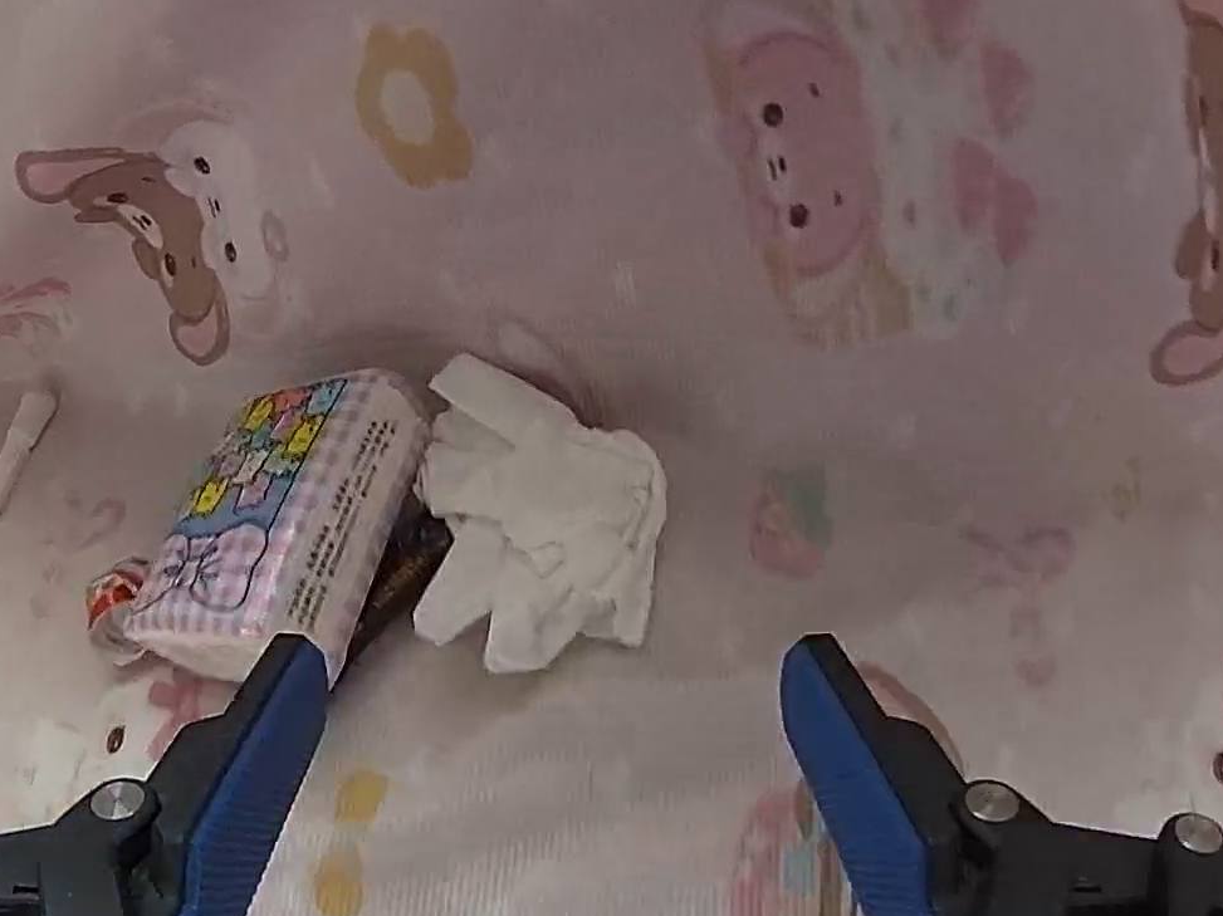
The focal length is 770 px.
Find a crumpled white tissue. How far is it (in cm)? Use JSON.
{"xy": [551, 520], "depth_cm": 16.2}
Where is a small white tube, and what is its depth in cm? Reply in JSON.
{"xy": [16, 451], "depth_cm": 22.2}
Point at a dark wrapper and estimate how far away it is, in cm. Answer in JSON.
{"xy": [412, 583], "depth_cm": 17.1}
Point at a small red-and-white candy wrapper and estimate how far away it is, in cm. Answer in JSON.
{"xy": [111, 596], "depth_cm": 16.7}
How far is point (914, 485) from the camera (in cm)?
17.1
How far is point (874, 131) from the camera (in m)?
0.123
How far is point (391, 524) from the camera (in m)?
0.172
